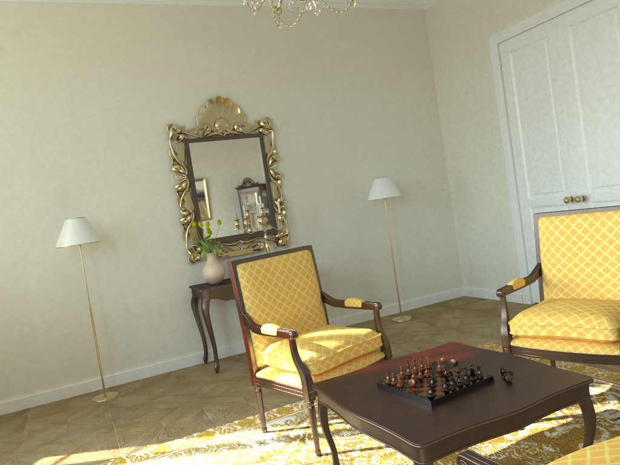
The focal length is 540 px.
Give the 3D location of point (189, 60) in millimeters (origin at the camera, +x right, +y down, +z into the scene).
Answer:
(-1179, -1684, 5269)

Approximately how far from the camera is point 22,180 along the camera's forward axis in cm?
465

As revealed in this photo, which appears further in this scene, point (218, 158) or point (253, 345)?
point (218, 158)

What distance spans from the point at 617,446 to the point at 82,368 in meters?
4.46

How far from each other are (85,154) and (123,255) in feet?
3.20

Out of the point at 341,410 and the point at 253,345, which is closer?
the point at 341,410

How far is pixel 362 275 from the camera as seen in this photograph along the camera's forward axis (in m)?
6.02

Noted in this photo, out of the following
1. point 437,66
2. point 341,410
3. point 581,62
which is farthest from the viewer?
point 437,66

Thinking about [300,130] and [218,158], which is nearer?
[218,158]

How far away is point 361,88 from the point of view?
19.9ft

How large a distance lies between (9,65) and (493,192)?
4880 mm

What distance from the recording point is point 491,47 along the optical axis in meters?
5.58

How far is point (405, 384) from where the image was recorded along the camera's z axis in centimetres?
236

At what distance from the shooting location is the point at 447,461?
2654 millimetres

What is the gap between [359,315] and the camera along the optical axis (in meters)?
5.97

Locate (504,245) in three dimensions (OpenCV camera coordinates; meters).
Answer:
(2.12, 0.14, 5.87)

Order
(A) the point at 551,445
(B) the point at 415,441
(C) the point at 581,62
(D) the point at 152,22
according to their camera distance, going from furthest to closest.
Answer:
(D) the point at 152,22 > (C) the point at 581,62 > (A) the point at 551,445 > (B) the point at 415,441

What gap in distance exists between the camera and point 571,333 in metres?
2.85

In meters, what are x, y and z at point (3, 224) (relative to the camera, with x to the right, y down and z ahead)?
(-2.61, -0.07, 4.58)

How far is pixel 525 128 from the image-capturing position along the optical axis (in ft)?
17.6

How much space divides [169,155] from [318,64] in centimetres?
194

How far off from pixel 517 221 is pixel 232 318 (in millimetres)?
3118

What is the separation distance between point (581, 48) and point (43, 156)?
189 inches
